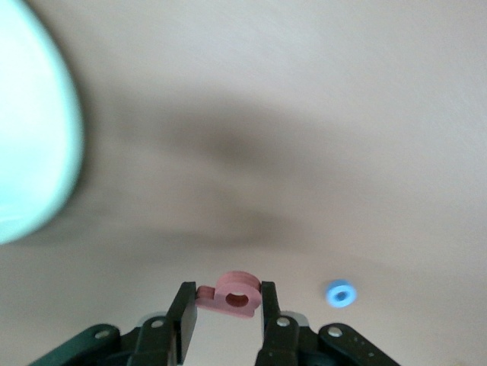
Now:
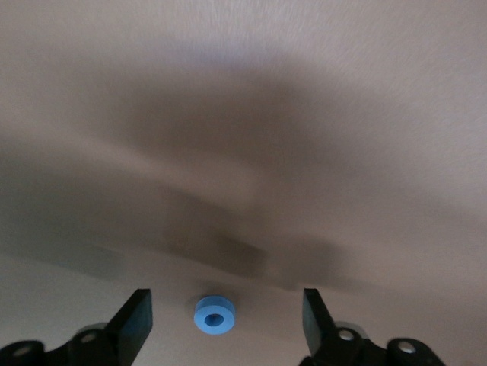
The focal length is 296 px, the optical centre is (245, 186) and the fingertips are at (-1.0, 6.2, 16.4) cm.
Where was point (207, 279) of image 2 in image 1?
[329, 268]
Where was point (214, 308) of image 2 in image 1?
[340, 289]
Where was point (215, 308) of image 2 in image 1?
[340, 289]
